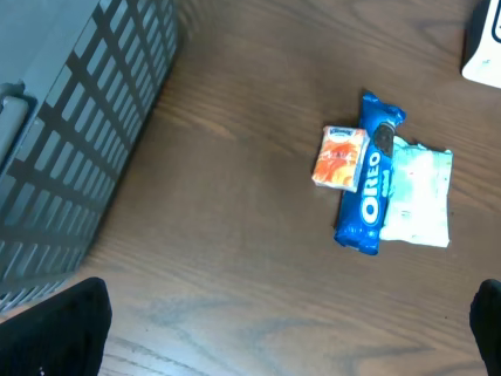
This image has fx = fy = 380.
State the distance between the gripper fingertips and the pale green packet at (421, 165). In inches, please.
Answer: 15.5 inches.
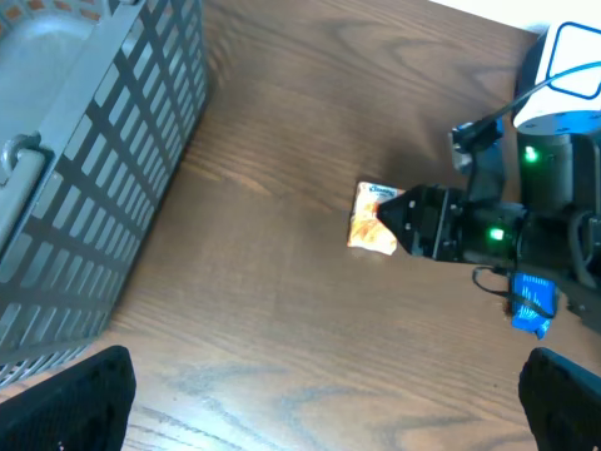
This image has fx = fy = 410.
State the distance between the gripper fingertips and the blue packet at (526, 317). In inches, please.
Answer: 16.8 inches.
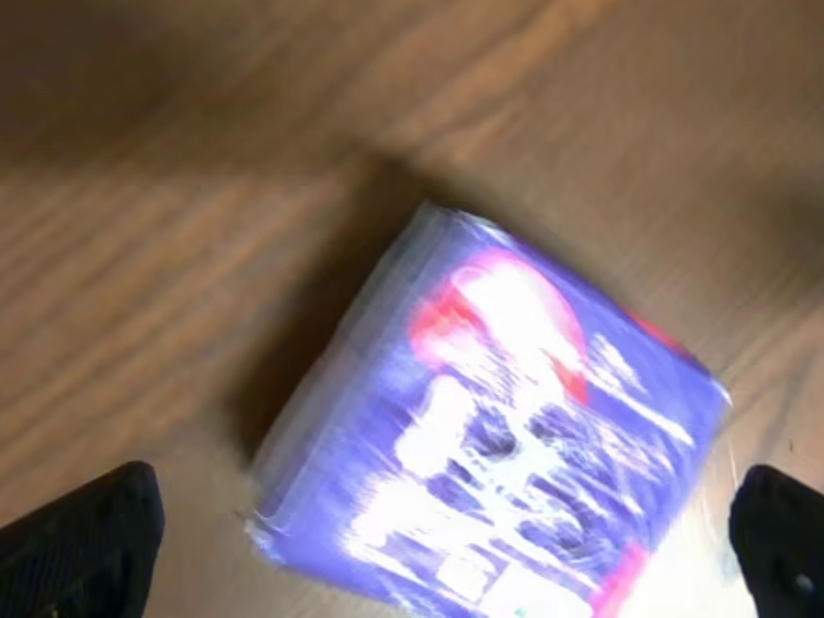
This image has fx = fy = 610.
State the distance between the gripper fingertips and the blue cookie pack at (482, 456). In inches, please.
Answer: 3.6 inches.
